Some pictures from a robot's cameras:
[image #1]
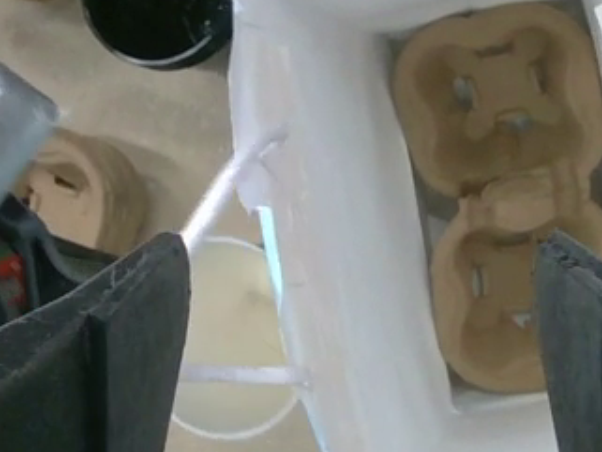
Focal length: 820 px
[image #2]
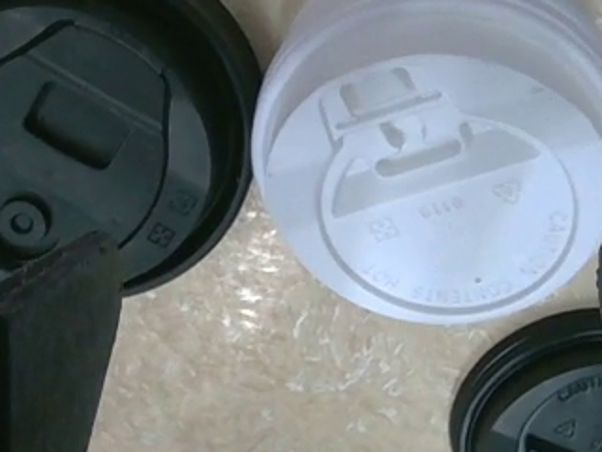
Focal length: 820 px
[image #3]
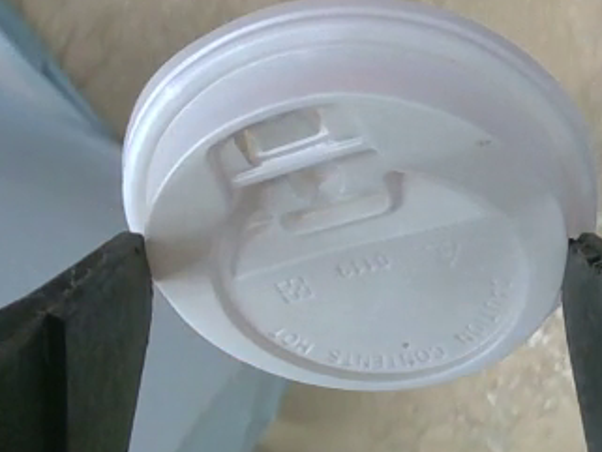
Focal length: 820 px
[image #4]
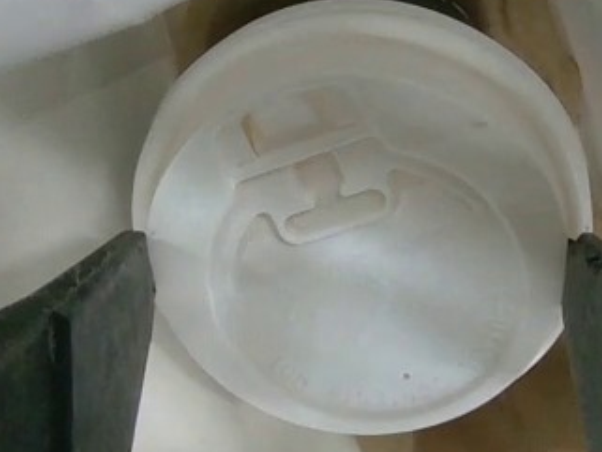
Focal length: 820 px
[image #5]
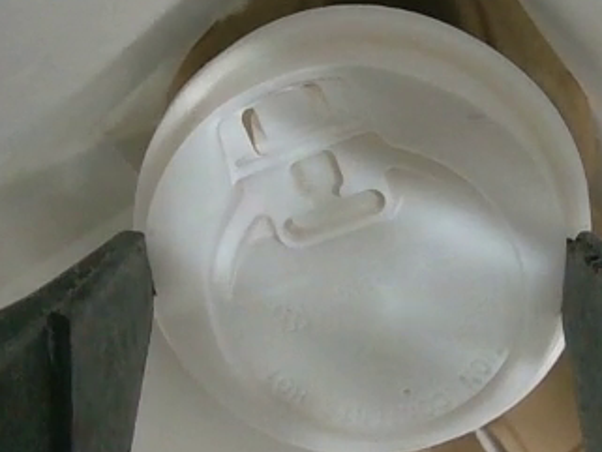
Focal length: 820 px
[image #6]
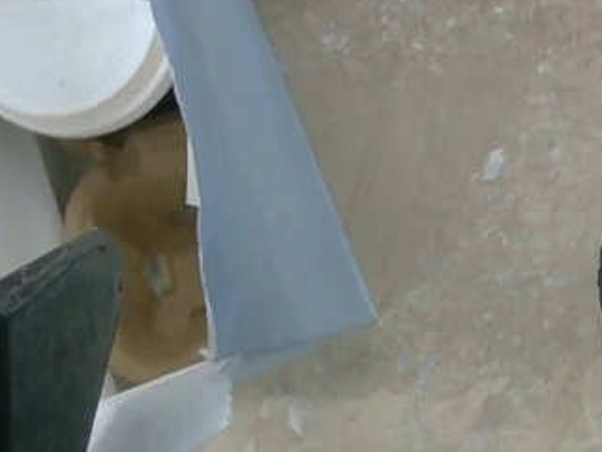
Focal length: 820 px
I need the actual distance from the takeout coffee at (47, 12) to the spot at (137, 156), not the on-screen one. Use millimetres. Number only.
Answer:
80
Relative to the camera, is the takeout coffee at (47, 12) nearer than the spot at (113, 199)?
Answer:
yes
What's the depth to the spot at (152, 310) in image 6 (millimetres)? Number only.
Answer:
378
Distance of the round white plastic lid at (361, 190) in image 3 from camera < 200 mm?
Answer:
yes
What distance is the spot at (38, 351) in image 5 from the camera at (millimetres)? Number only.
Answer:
97
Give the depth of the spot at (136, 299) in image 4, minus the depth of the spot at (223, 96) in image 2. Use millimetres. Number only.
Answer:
-61
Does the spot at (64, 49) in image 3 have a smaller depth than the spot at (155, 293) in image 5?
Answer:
no
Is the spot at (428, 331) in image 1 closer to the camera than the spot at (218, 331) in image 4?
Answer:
no
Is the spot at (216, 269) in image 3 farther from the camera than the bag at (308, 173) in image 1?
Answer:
no
